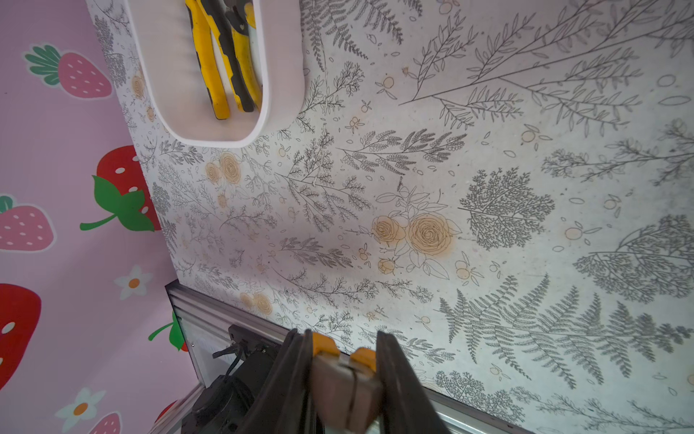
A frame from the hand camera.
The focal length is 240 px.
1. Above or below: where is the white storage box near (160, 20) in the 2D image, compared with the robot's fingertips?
The white storage box near (160, 20) appears above the robot's fingertips in the 2D image.
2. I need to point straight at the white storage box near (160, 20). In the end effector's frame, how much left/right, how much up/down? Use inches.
Move 7.3 inches left and 5.5 inches up.
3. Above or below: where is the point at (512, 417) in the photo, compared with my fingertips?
The point at (512, 417) appears below the fingertips in the photo.
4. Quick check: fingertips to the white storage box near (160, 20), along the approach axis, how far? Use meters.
It's 0.235 meters.
